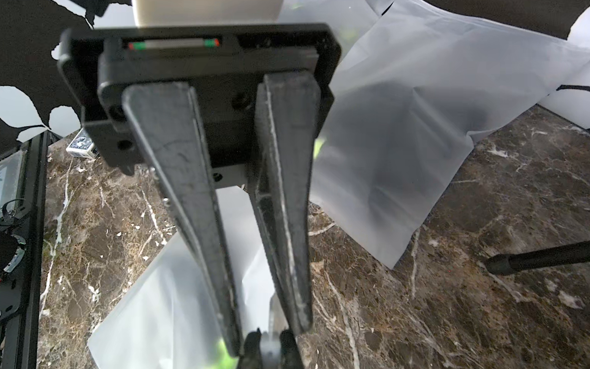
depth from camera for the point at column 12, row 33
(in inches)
16.4 inches
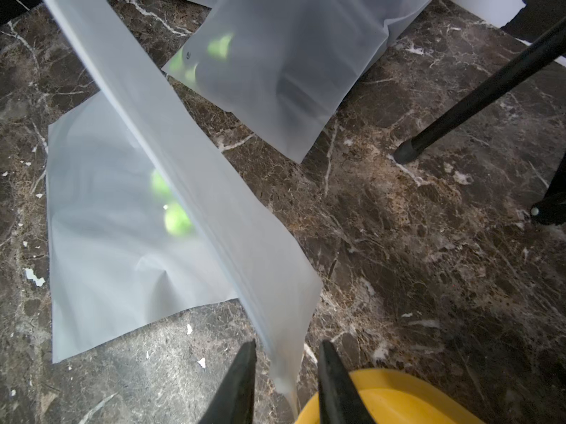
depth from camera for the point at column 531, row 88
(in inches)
9.8 inches
